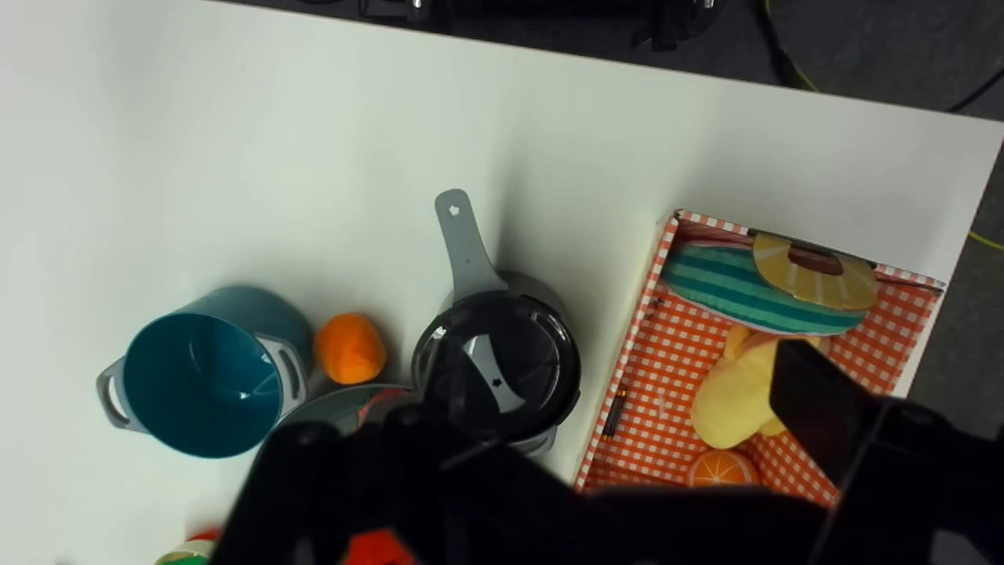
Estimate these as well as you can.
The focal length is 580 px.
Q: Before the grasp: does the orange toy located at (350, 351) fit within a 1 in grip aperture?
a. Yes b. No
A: b.
